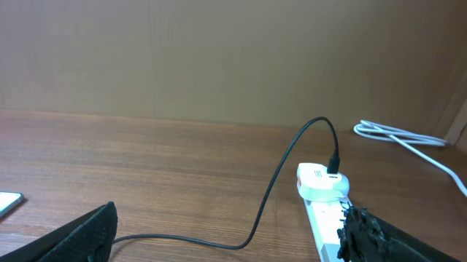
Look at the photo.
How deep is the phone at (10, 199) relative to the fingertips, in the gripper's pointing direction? 18.8 centimetres ahead.
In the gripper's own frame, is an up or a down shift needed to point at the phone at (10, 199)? You'd move down.
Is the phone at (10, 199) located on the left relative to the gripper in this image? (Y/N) Y
